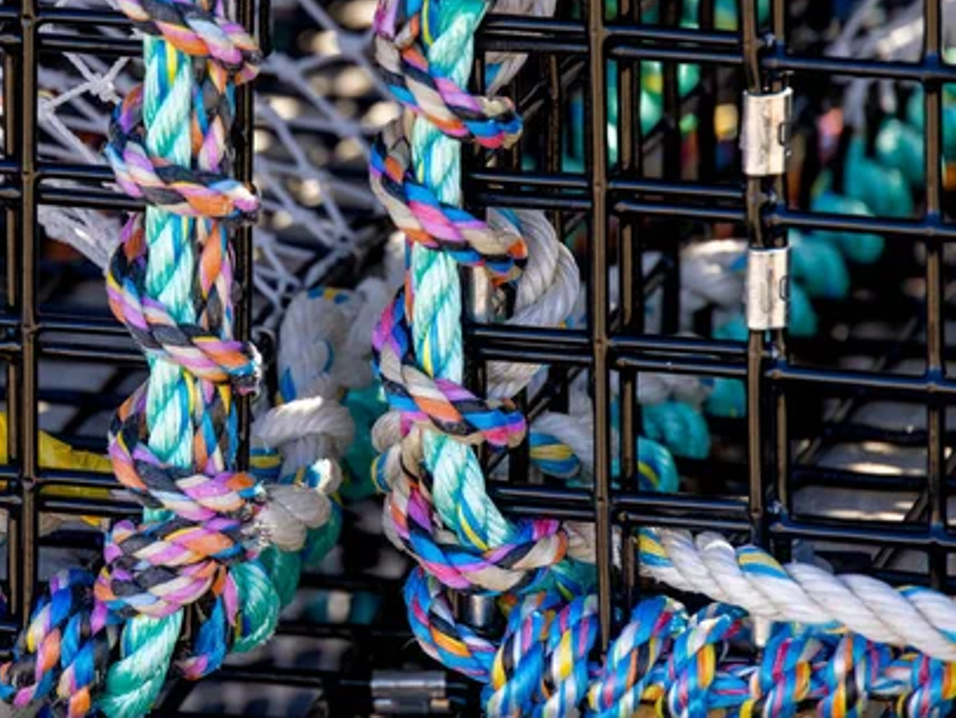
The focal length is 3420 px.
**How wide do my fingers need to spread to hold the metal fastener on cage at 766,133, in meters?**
0.012 meters

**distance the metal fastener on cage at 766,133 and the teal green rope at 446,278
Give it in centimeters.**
8.8 centimeters

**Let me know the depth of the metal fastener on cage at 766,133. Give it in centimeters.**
84.8 centimeters

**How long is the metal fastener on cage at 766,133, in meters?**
0.020 meters

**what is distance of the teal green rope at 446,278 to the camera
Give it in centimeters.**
86.1 centimeters

